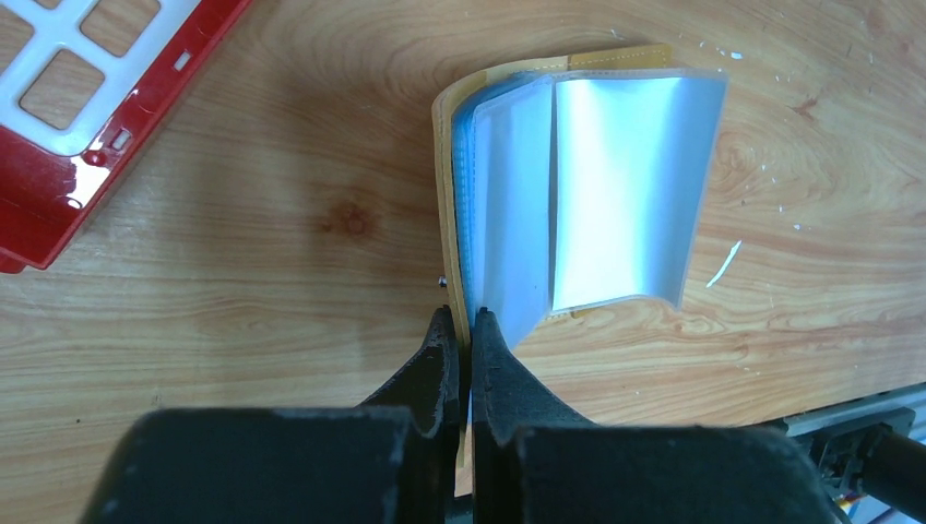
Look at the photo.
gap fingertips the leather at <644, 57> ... 131mm
